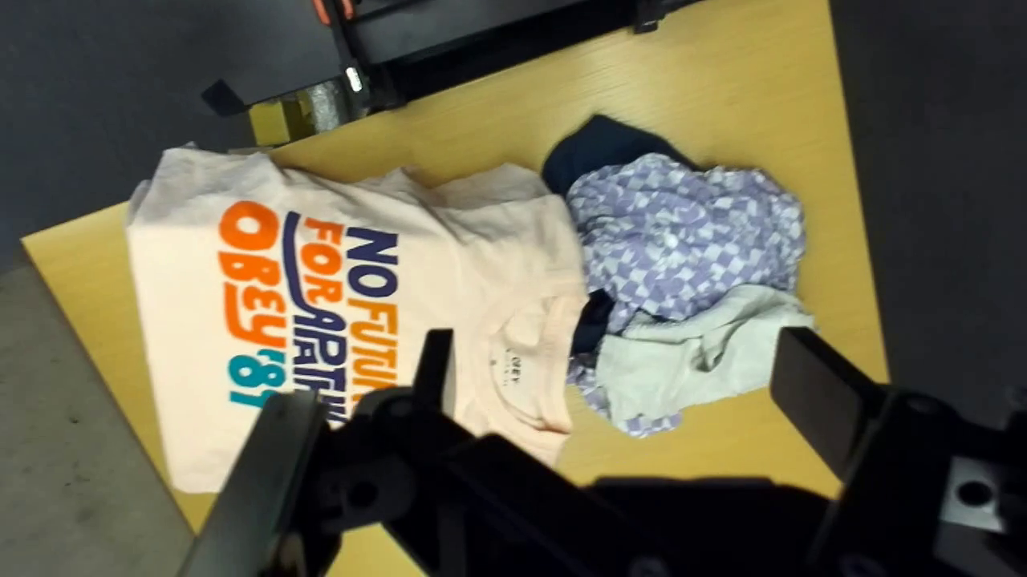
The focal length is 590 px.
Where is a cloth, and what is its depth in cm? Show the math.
Location: (301, 271)
Edges: (141, 324), (583, 288)
Apparent size = √((583 - 141)² + (324 - 288)²) = 443 px
True size ≈ 39.5 cm
Depth = focal length · true size / apparent size = 590 · 39.5 / 443 = 52.6 cm
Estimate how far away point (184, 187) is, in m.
0.530
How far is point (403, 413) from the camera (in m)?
0.113
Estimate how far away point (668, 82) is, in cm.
59.7
